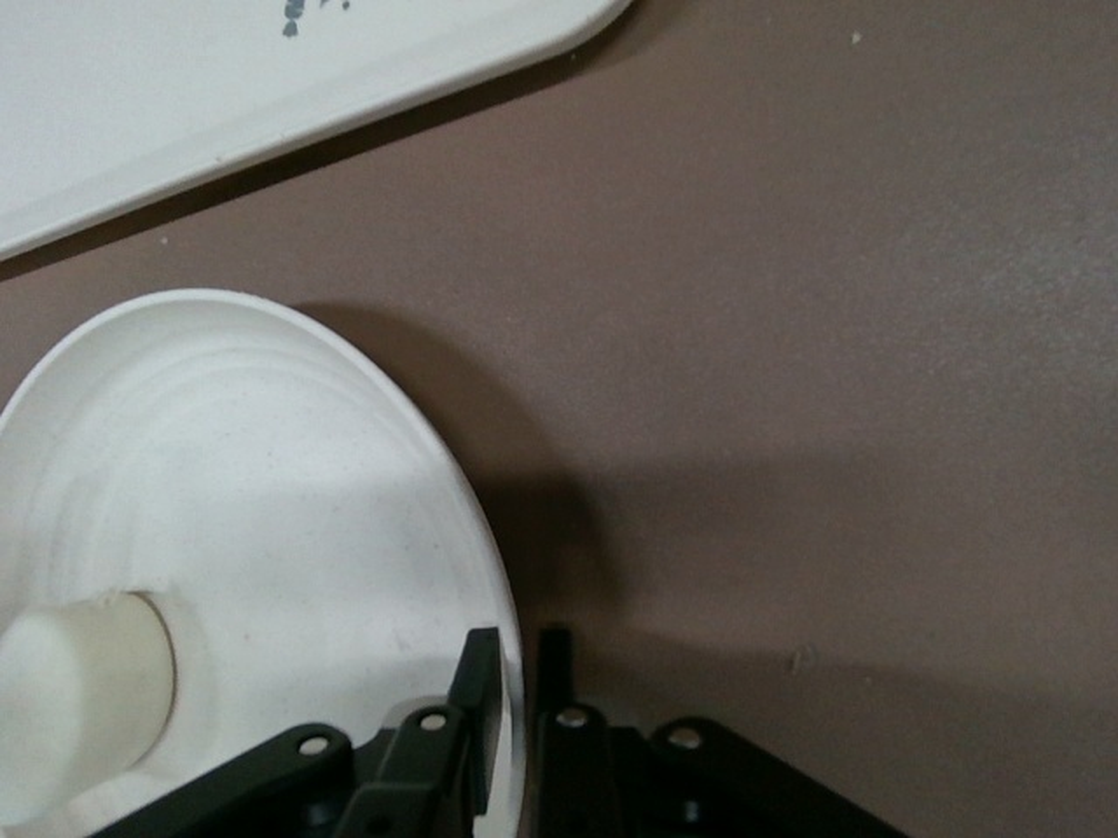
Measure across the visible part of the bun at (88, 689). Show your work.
Real span ≈ 5.1 cm
Edge pixels: (88, 601), (88, 788)
Span in pixels = 788 - 601 = 187 px
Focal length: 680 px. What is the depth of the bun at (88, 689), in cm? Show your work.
Distance = focal length · real span / span in pixels = 680 · 5.1 / 187 = 18.5 cm
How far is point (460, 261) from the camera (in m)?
0.17
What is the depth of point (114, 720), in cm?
19.2
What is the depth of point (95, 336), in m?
0.19
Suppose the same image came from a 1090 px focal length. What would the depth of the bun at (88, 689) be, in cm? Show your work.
Distance = focal length · real span / span in pixels = 1090 · 5.1 / 187 = 29.7 cm
